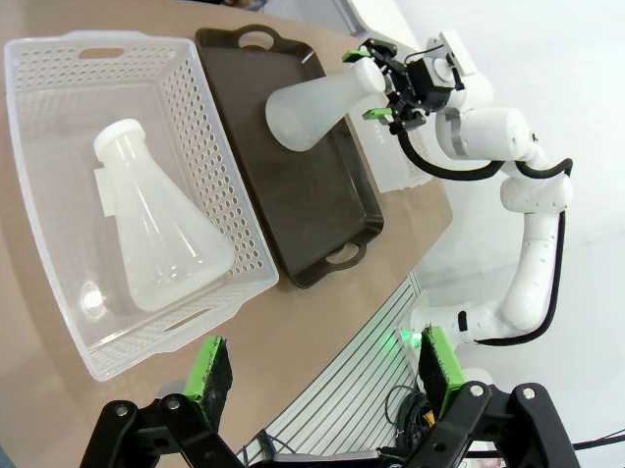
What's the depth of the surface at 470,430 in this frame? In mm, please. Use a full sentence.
The estimated depth of the surface at 470,430 from the camera is 78 millimeters.
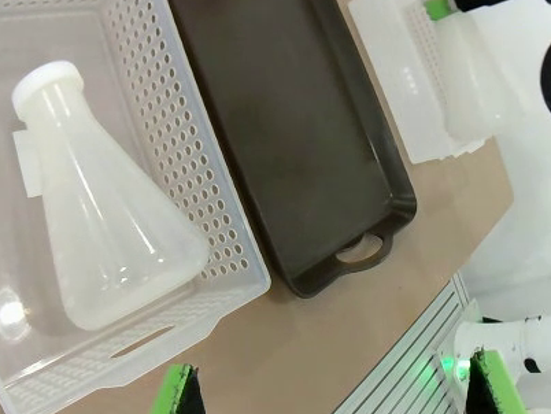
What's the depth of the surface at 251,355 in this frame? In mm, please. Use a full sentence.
The estimated depth of the surface at 251,355 from the camera is 430 millimeters.
